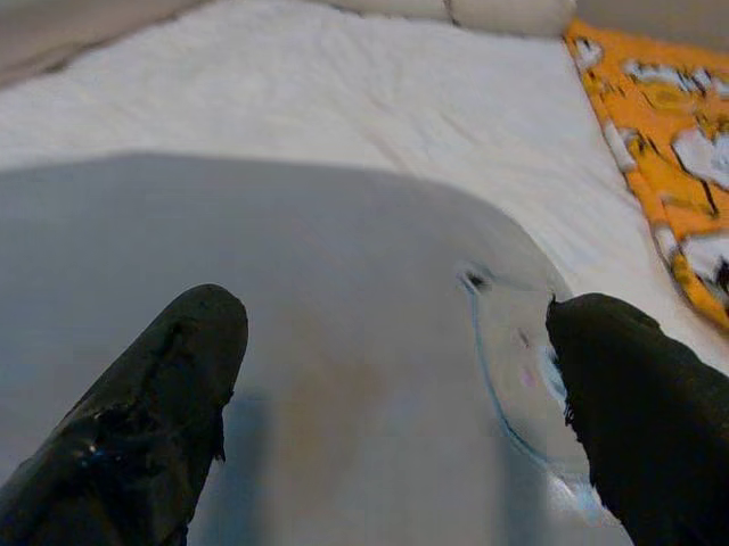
camera range to the point at (592,102): 26.9 inches
the point at (288,193) / the point at (499,311) distance: 4.1 inches
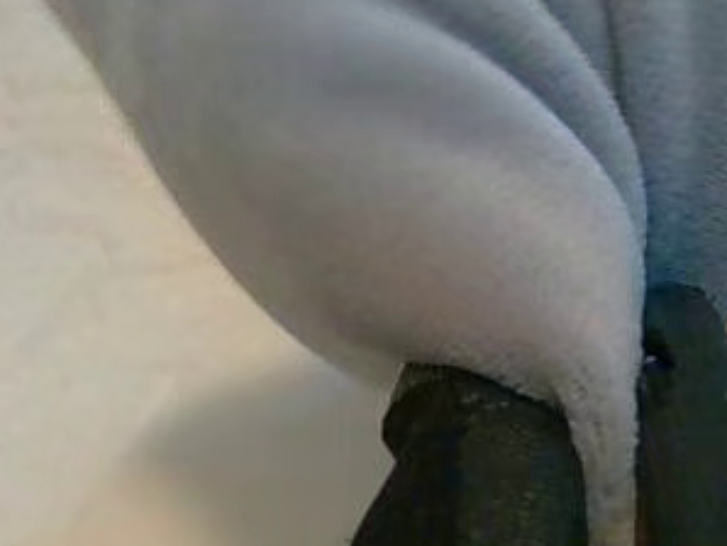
camera range to the point at (318,247): 3.5 inches
the point at (318,247) / the point at (23,488) distance: 13.2 inches
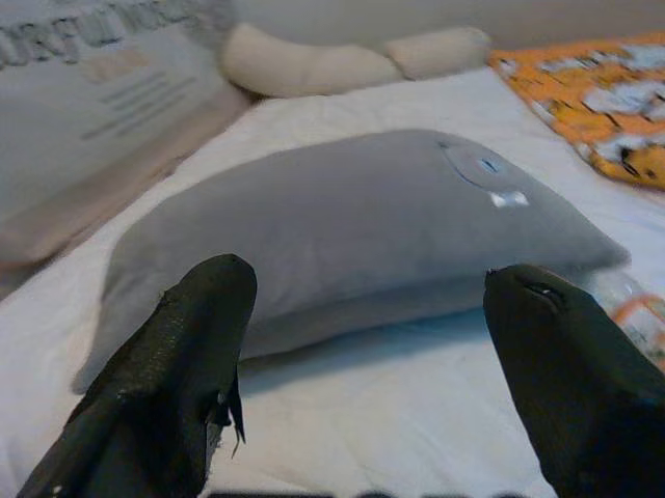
camera range to the point at (108,295): 13.3 inches
the point at (503,478) / the point at (293,135) distance: 30.4 inches
